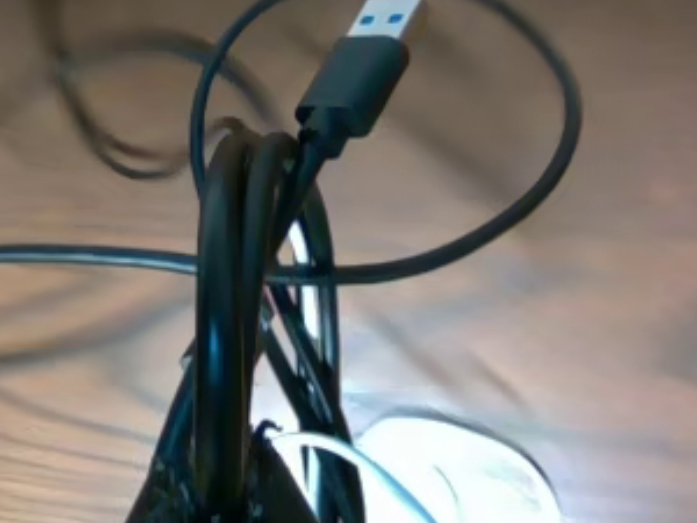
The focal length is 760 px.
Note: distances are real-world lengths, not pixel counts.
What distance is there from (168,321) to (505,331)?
145 mm

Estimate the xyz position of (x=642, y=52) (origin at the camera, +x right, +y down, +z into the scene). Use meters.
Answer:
(0.106, -0.078, 0.302)

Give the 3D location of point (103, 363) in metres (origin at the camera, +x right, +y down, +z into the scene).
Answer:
(-0.117, 0.049, 0.349)

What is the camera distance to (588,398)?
311mm

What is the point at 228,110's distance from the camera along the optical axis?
0.333 meters

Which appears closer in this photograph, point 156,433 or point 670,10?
point 670,10

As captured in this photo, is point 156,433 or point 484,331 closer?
point 484,331

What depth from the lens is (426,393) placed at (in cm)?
32.2

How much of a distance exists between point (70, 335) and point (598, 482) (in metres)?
0.235

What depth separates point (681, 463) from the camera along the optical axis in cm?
30.6

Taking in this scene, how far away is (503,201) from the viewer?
0.313m

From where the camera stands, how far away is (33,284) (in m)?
0.355

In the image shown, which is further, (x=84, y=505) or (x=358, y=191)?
(x=84, y=505)

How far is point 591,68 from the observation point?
1.004ft

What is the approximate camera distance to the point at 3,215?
356mm

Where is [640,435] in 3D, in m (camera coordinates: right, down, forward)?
(0.106, 0.065, 0.308)

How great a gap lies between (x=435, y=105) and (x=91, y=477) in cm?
23.4

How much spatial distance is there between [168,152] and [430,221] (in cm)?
12.1

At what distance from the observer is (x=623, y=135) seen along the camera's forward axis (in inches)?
11.99

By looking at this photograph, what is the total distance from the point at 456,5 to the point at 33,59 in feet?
0.657
